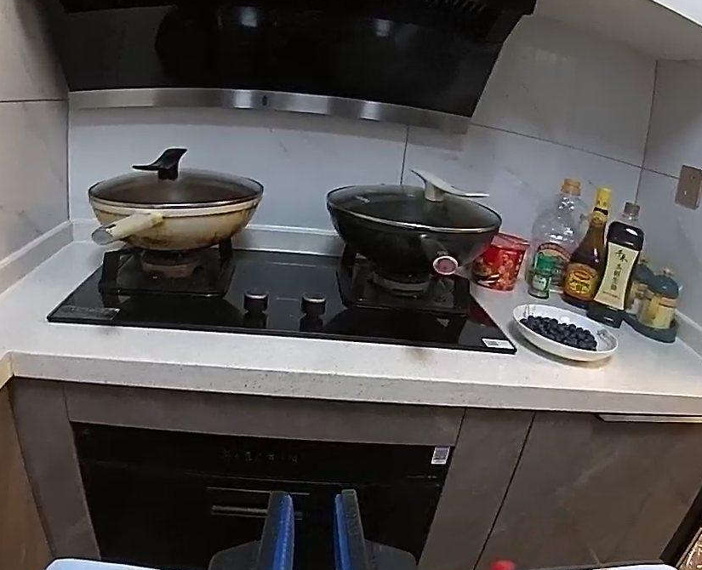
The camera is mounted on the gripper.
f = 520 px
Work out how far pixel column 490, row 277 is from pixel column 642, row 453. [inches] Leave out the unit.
19.8
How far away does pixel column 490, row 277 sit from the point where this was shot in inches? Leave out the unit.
45.0
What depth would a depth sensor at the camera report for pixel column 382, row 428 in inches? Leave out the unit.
29.2
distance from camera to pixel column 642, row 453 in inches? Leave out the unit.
32.2
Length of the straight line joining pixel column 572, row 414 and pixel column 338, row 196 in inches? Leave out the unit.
22.0
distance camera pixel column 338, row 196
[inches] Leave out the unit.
37.9
